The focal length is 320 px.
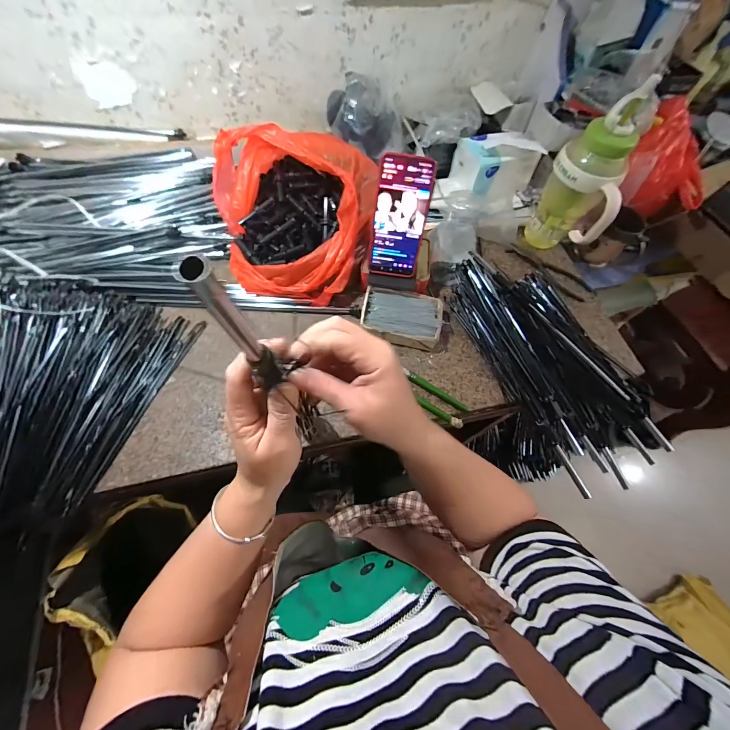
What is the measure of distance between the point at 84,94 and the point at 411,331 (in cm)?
70.9

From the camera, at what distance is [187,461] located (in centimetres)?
43.3

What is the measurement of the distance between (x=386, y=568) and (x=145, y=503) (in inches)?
21.40

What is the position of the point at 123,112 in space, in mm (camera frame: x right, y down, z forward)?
(-450, -471, 590)

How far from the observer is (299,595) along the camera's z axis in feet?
0.832

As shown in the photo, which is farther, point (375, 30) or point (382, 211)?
point (375, 30)

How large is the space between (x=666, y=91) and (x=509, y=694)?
1.045 meters

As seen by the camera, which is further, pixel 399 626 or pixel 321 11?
pixel 321 11

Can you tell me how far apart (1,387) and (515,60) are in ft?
3.521

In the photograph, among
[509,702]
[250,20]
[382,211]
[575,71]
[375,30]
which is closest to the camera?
[509,702]

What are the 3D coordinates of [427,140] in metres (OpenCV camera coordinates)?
(0.128, -0.461, 0.651)

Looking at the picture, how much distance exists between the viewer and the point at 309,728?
0.561ft

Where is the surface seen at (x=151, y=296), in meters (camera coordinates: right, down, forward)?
(-0.361, -0.116, 0.535)

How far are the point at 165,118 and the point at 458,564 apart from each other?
861mm

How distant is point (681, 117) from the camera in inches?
25.69

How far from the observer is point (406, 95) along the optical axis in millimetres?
663

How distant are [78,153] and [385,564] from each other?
0.859 meters

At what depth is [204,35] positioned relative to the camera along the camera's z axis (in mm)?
527

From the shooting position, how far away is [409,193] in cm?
45.0

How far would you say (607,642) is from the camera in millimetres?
181

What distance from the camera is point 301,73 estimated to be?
0.602 m

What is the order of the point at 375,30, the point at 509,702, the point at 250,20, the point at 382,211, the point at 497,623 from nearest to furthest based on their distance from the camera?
the point at 509,702 → the point at 497,623 → the point at 382,211 → the point at 250,20 → the point at 375,30
